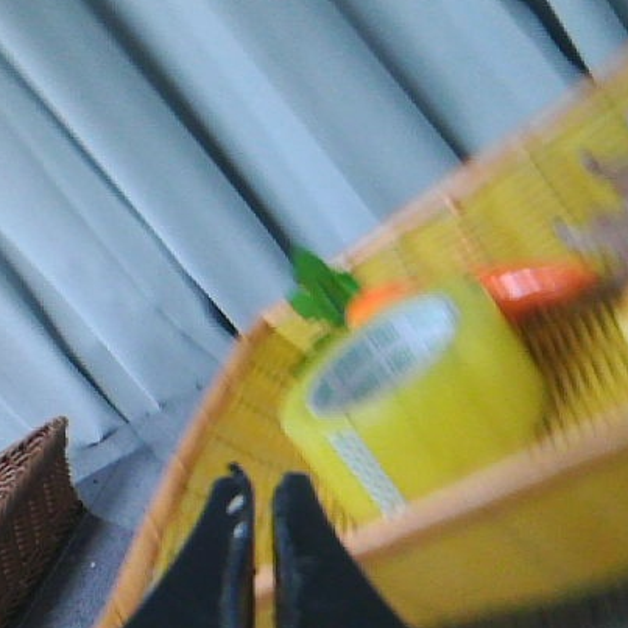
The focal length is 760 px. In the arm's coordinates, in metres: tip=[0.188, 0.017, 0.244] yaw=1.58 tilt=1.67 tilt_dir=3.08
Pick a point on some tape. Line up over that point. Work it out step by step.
Tape: pixel (415, 387)
Where the gripper would land: below the image
Error right in the image ~ 0.028 m
Error up in the image ~ 0.187 m
Image right, in the arm's axes = (cos(yaw), sin(yaw)) = (cos(1.58), sin(1.58)) = (-0.009, 1.000)
Image up, in the arm's axes = (-sin(yaw), cos(yaw)) = (-1.000, -0.009)
Move = error right * image right + error up * image up = 0.028 * (-0.009, 1.000) + 0.187 * (-1.000, -0.009) = (-0.187, 0.026) m
New position = tip + move = (0.188, 0.017) + (-0.187, 0.026) = (0.001, 0.043) m
Distance to move = sqrt((-0.187)**2 + 0.026**2) = 0.189 m
Lined up before moving (within 0.02 m)? 0.189 >= 0.02, so no
